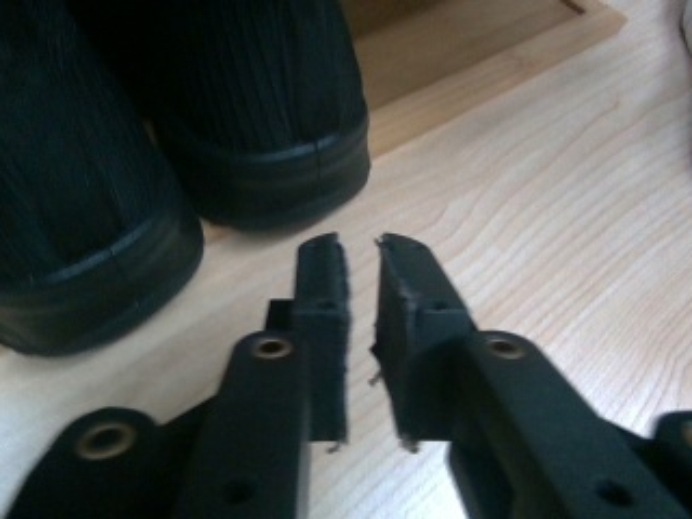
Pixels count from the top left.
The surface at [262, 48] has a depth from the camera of 14.5 centimeters.
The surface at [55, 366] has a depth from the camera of 16.5 centimeters.
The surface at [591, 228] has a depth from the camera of 24.3 centimeters.
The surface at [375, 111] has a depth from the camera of 25.6 centimeters.
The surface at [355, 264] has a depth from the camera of 21.0 centimeters.
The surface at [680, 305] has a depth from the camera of 22.7 centimeters.
